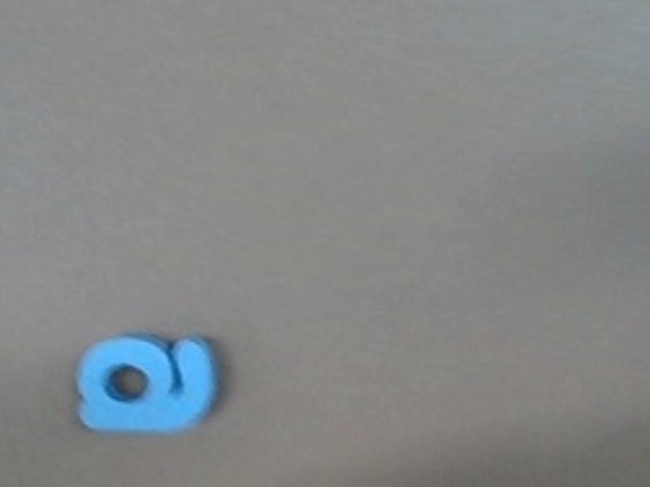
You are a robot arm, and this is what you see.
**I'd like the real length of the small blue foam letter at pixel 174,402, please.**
close to 3.5 centimeters

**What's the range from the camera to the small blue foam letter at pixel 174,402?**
Maybe 25.0 centimeters.

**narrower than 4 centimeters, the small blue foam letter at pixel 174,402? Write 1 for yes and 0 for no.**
1

